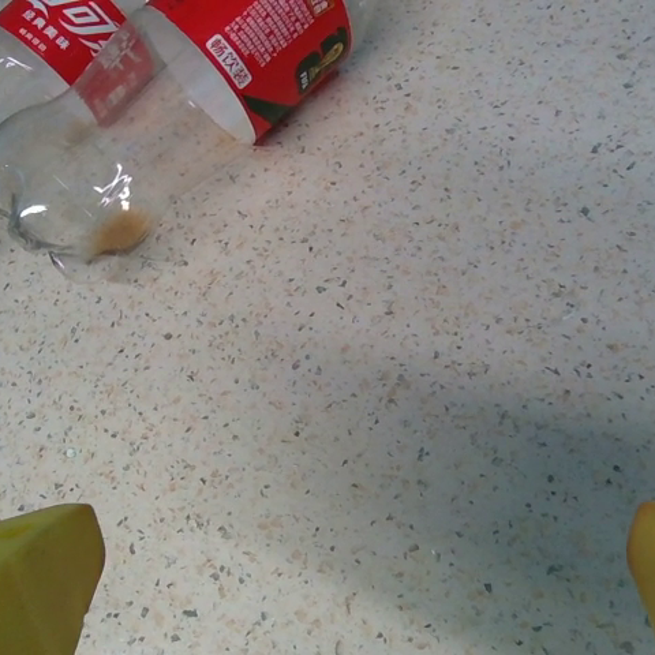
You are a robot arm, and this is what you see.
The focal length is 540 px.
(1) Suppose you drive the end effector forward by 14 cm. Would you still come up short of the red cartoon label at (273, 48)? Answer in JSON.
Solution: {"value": true}
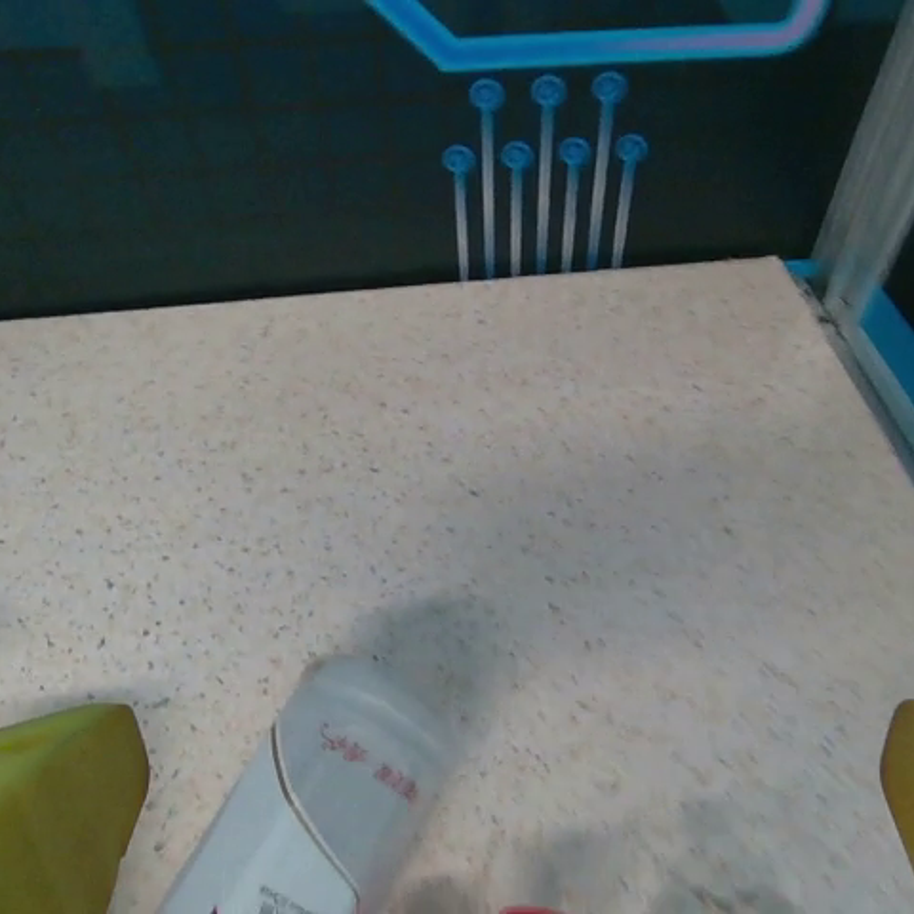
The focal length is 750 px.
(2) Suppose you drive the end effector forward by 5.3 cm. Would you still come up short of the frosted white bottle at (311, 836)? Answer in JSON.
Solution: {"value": true}
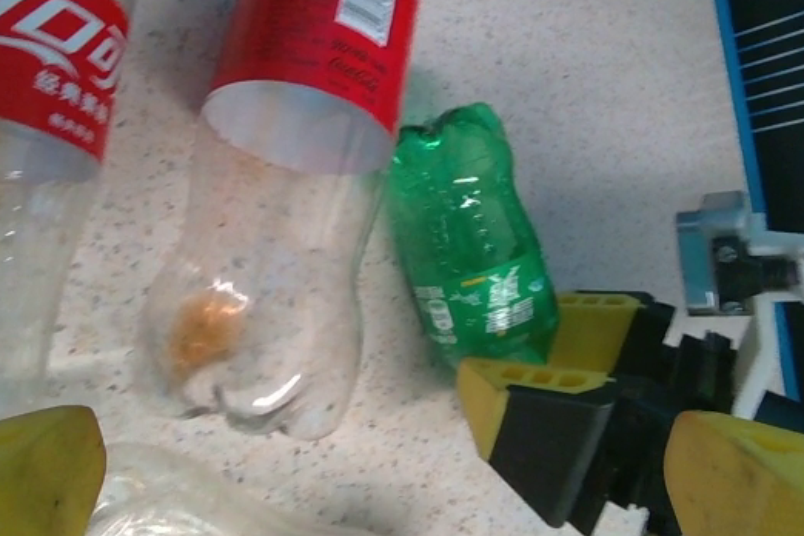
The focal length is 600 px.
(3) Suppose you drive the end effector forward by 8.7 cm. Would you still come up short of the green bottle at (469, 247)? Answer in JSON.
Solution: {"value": true}
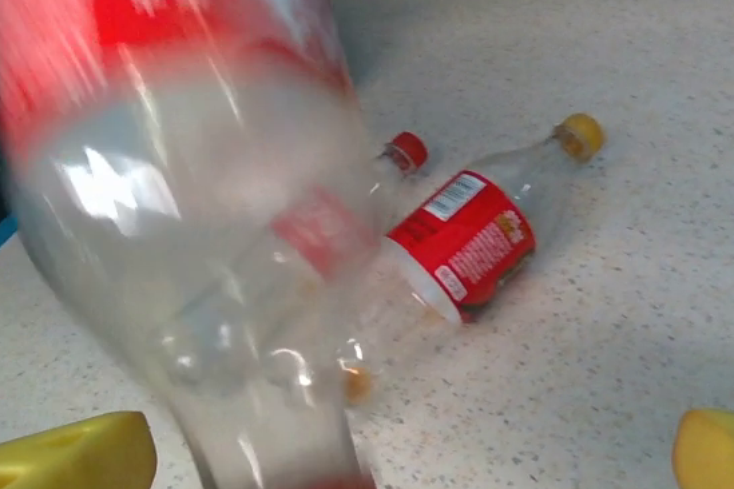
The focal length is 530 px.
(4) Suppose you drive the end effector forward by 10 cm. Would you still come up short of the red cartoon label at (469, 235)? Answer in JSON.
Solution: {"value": true}
